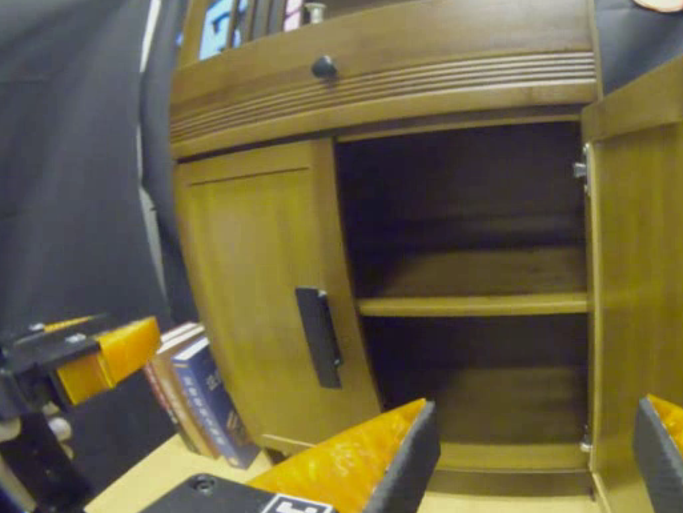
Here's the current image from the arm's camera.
1. how far away is the point at (221, 52) from the camera in this shot
In mm, please.
510 millimetres
2. How far does the camera sit from the point at (605, 440) (mm)?
341 millimetres
3. How far is the point at (454, 140) from me, looking through this camera (mm)?
715 millimetres
4. What's the camera's distance to the point at (253, 469) (mm)?
750 millimetres
